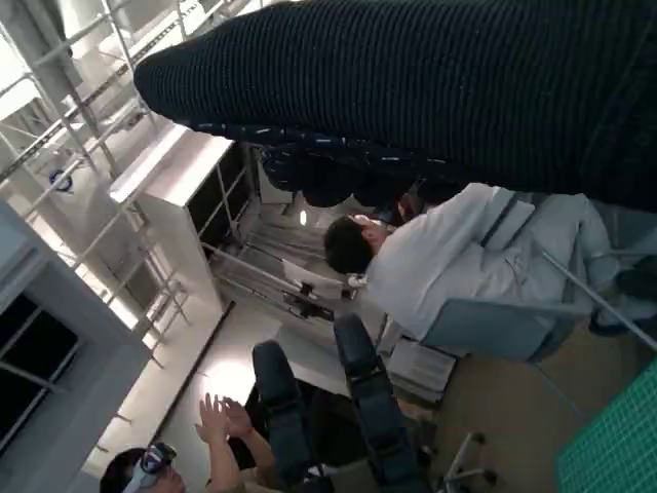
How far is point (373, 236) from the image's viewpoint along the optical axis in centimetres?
154.5

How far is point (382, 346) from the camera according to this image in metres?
4.450

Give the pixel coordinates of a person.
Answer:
[154, 466]
